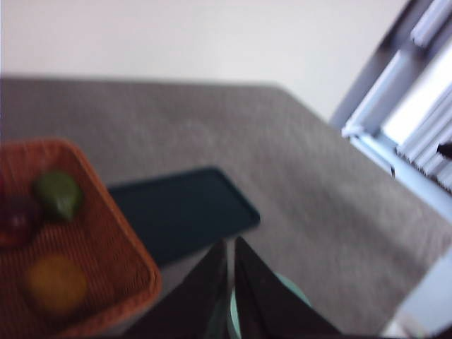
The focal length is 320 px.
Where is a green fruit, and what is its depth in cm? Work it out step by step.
Position in the image: (57, 191)
Edge pixels: (45, 172), (73, 218)
Size in the image = sqrt((73 - 45)^2 + (218 - 172)^2) = 54 px
Actual size: about 7.1 cm
Depth = focal length * actual size / size in the image = 320 * 7.1 / 54 = 42.1 cm
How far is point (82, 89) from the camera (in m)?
0.715
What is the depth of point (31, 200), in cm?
37.9
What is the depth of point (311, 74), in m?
1.354
